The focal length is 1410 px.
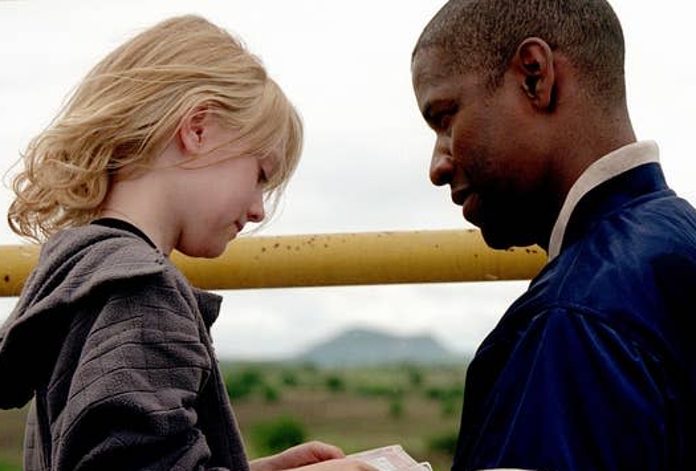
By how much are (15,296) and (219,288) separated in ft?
0.91

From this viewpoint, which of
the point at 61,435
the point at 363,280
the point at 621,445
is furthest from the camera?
the point at 363,280

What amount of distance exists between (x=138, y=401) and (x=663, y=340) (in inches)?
19.6

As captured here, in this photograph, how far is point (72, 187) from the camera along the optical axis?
160cm

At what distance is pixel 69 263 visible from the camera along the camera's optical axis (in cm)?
147

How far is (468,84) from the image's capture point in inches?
54.7

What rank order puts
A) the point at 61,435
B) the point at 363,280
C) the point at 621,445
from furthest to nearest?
the point at 363,280 → the point at 61,435 → the point at 621,445

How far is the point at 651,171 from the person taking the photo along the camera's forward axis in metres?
1.37

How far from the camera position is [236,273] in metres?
1.94

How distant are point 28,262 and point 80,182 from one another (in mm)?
364

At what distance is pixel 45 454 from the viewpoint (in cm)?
149

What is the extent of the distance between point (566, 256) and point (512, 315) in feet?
0.25

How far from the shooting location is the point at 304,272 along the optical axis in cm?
191

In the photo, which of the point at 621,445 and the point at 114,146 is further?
the point at 114,146

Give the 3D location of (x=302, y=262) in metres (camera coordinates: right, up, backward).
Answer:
(-0.06, -0.04, -1.91)

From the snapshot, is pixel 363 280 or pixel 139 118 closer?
pixel 139 118

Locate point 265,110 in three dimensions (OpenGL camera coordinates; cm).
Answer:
(-10, 15, -166)

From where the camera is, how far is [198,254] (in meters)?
1.63

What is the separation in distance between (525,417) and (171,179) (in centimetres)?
58

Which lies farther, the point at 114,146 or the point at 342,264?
the point at 342,264

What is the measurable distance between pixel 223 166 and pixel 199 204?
0.05 meters

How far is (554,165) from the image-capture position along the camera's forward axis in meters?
1.36

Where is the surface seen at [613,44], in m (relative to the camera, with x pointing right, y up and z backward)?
(0.27, 0.19, -1.41)
